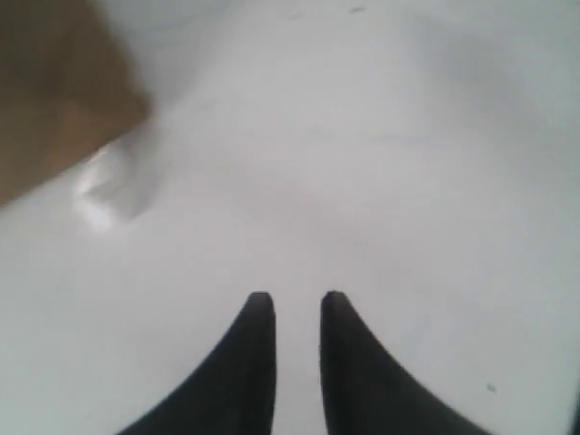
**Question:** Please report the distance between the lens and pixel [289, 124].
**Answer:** 255 mm.

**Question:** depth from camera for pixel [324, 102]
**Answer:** 264 mm.

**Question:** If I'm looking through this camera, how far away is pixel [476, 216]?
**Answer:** 254 mm.

